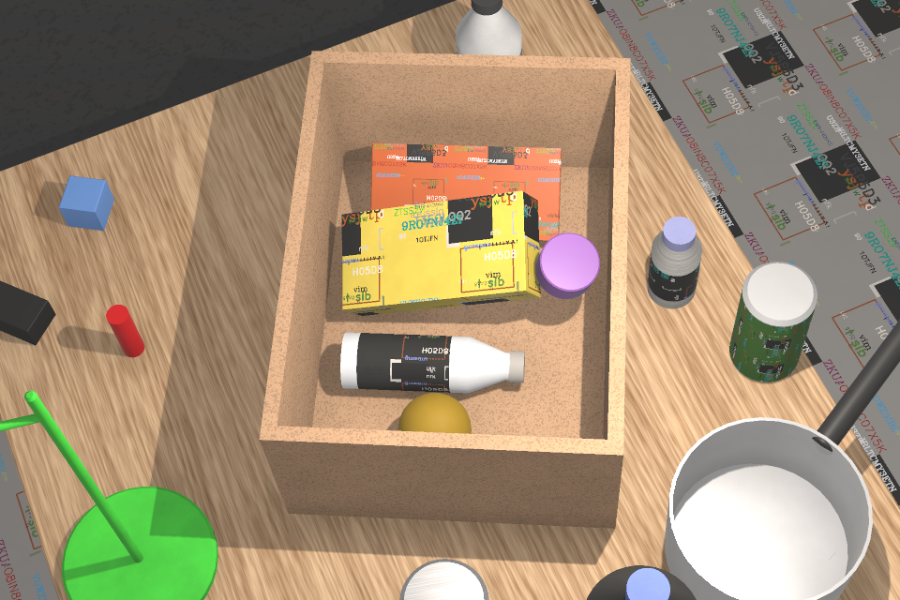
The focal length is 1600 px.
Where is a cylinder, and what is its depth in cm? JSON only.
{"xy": [567, 265], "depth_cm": 144.6}
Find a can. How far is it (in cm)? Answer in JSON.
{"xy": [772, 321], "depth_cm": 140.4}
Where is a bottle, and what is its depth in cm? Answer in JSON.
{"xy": [674, 263], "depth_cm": 148.1}
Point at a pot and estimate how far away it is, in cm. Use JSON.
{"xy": [775, 502], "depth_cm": 144.6}
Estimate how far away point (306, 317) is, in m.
1.45
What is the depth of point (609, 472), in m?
1.33
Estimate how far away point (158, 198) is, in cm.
164.3
